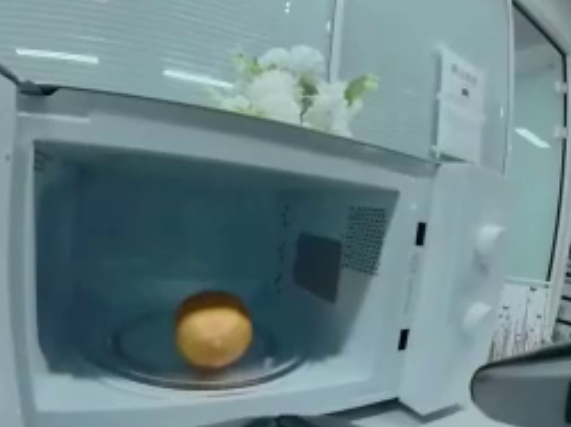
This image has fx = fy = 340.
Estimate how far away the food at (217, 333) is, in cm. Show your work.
Real size: about 6.5 cm
Edges: (174, 333), (253, 333)
Apparent size = 253 - 174 = 79 px
Depth = focal length * real size / apparent size = 340 * 6.5 / 79 = 28.0 cm
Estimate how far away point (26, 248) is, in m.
0.18
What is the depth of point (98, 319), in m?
0.37
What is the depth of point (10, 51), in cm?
63.4
